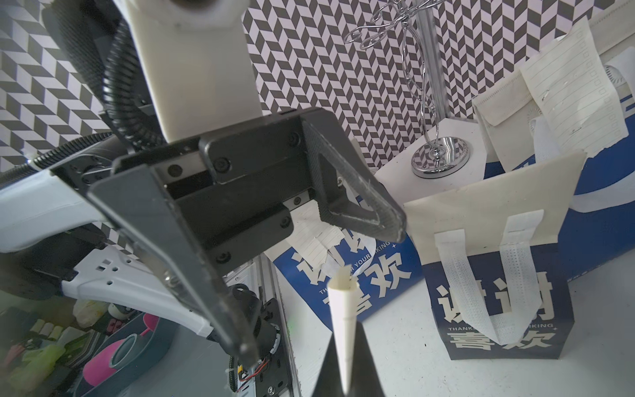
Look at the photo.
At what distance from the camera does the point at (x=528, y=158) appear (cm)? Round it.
25 cm.
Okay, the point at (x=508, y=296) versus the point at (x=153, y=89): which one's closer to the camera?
The point at (x=153, y=89).
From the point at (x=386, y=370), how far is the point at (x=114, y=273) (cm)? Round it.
42 cm.
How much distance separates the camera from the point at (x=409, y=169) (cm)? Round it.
63 cm.
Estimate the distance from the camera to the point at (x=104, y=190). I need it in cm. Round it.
8 cm.
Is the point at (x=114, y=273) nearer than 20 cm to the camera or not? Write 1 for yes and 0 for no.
0
